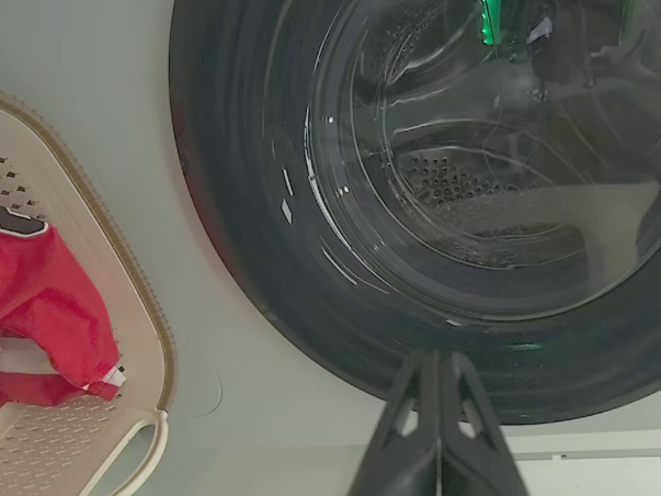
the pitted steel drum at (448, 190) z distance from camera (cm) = 45
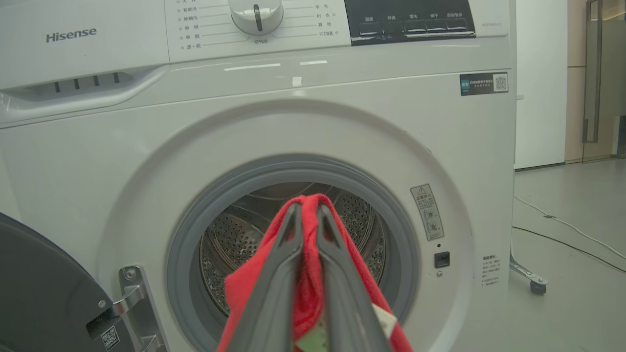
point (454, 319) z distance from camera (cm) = 34
